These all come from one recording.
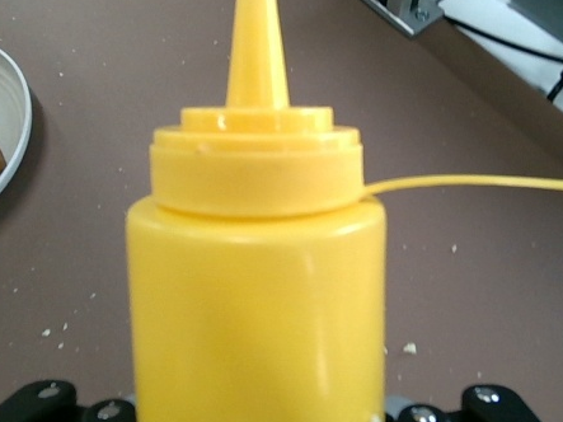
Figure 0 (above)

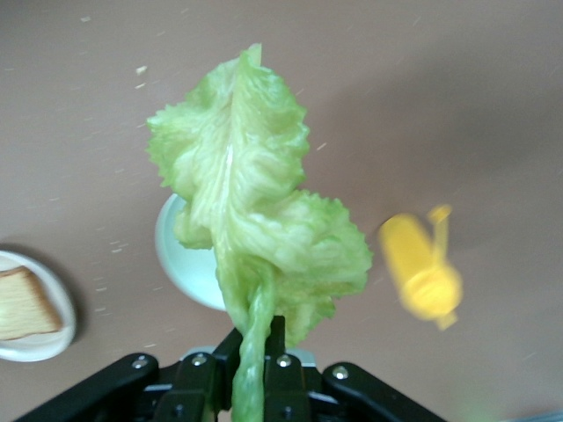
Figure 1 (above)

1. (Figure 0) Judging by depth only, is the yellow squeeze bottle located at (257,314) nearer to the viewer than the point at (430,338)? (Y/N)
Y.
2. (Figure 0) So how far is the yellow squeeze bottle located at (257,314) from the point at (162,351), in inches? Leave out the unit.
0.7
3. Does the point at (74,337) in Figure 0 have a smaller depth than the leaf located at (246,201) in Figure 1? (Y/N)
N.
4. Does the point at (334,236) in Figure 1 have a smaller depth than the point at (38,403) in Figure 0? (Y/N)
N.
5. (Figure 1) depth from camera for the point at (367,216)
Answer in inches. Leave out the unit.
17.2
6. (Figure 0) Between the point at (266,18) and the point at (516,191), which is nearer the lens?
point at (266,18)
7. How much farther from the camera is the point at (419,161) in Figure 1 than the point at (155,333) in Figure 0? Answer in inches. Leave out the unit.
12.6
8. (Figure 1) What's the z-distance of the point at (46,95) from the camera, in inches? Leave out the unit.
16.2
